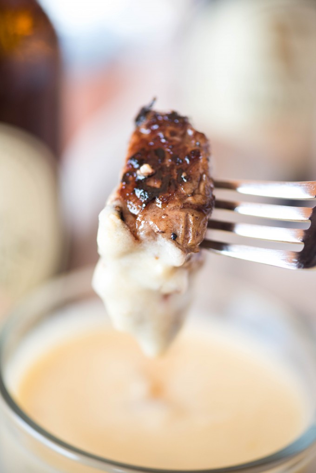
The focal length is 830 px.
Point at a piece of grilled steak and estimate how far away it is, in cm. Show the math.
Pixel: (154, 228)
Endpoints: (142, 347), (173, 113)
Size in the image = sqrt((173 - 142)^2 + (347 - 113)^2) = 236 px
Actual size ≈ 6.5 cm
Depth = focal length * actual size / size in the image = 830 * 6.5 / 236 = 22.9 cm
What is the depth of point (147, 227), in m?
0.221
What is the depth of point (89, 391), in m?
0.295
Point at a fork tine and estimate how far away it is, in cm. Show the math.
Pixel: (254, 254)
Endpoints: (200, 244), (297, 262)
Size in the image = sqrt((297 - 200)^2 + (262 - 244)^2) = 99 px
Actual size ≈ 2.7 cm
Depth = focal length * actual size / size in the image = 830 * 2.7 / 99 = 22.6 cm
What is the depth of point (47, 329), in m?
0.337
